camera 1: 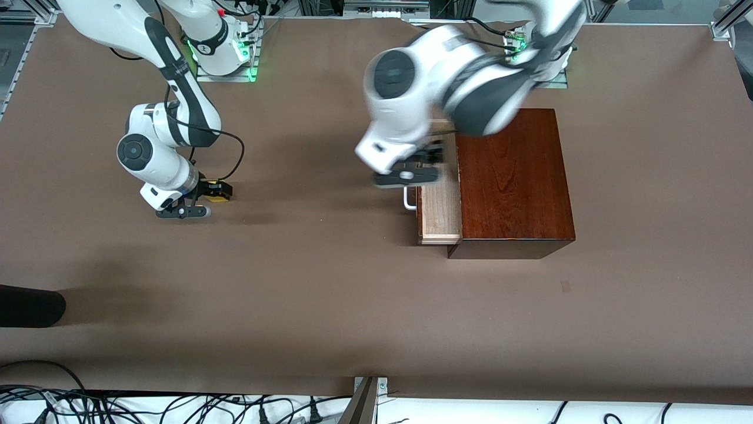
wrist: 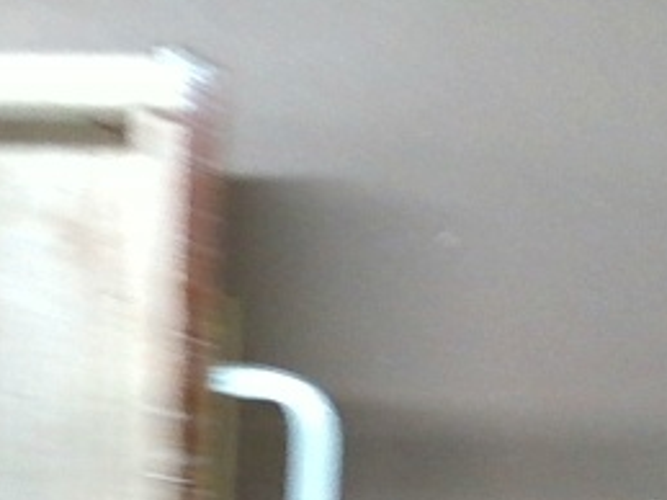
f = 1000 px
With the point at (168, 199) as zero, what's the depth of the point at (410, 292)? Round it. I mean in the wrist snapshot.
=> 0.17m
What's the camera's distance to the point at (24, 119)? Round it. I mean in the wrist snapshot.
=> 0.26m
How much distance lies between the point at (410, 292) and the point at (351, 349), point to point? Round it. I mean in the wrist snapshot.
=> 0.03m
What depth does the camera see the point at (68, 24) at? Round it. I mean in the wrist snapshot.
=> 0.42m
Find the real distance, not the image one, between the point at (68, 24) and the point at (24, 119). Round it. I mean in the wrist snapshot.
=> 0.17m
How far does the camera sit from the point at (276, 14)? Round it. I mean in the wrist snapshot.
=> 0.42m
